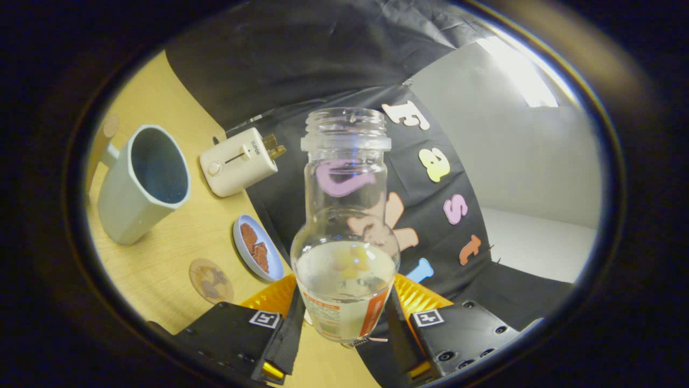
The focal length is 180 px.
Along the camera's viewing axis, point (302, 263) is 0.085m out.
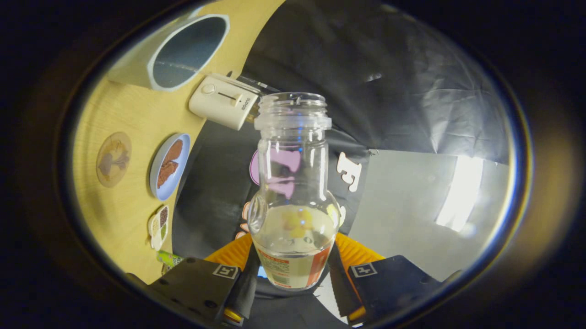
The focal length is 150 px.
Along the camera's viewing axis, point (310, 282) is 0.103m out.
